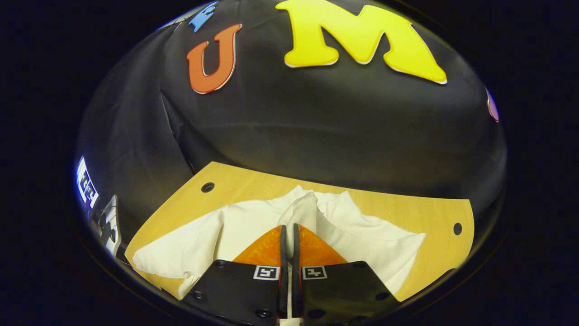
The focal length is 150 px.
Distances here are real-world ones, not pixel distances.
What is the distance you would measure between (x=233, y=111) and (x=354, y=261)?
1.760 feet

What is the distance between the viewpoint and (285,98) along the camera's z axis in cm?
31.4

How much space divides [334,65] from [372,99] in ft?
0.369

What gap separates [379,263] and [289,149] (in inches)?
15.41

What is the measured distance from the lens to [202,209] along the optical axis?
375 mm

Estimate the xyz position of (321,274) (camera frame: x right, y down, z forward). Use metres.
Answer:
(0.017, 0.065, 0.056)

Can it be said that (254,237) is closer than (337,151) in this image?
Yes

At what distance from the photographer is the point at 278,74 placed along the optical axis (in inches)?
10.94

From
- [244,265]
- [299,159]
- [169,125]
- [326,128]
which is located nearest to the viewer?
[244,265]

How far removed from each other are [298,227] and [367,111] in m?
0.280

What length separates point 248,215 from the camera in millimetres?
339

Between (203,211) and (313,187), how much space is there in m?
0.345

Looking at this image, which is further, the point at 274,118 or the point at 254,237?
the point at 274,118

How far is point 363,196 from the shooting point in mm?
356

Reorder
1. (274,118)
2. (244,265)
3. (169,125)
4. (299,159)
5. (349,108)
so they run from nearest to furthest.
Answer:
(244,265) < (349,108) < (274,118) < (299,159) < (169,125)

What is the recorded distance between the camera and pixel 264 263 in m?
0.072

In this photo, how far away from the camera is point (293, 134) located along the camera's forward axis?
0.371 m

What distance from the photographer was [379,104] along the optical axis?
0.760 ft

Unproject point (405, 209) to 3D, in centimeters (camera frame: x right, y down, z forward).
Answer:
(30.8, 12.9, 28.2)

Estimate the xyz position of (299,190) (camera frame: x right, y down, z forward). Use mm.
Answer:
(25, 74, 396)

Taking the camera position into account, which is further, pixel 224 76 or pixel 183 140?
pixel 183 140

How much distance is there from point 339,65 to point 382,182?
1.132 ft

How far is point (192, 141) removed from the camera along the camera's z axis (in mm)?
607
